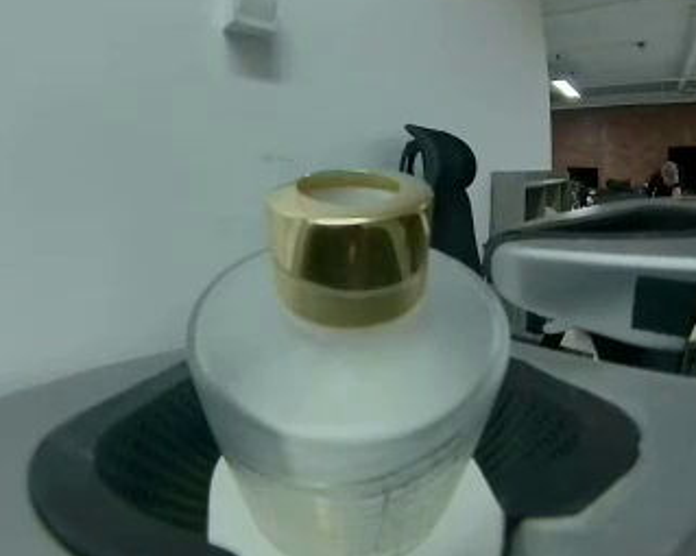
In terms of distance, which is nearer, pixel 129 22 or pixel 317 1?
pixel 129 22

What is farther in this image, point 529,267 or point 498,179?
point 498,179

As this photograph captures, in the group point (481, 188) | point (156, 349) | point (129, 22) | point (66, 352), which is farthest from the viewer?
point (481, 188)

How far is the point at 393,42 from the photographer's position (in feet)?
2.30

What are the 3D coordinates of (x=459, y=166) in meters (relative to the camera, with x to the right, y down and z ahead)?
(0.286, -0.273, 0.774)

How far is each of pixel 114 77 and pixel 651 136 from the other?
309.59 inches

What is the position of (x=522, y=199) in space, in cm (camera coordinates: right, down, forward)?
(65.5, -26.8, 111.9)

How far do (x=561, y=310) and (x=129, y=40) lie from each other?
586 millimetres

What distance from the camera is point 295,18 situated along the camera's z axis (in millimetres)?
509

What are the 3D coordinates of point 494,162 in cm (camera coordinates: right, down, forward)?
(59.8, -44.6, 120.4)

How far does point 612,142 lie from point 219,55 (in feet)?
24.09

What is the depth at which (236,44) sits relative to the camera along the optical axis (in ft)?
1.49

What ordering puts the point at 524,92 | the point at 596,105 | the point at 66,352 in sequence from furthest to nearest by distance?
the point at 596,105, the point at 524,92, the point at 66,352

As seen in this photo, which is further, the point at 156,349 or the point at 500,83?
the point at 500,83

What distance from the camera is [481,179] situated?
1.14 m

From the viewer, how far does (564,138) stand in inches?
210.52

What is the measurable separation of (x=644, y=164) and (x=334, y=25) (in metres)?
7.31

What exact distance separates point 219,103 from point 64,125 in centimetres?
24.3

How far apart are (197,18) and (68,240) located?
0.40 metres

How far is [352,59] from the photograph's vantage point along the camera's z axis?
626mm

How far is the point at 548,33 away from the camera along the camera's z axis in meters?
2.75

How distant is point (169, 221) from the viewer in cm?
47.4

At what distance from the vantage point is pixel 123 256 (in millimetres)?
442
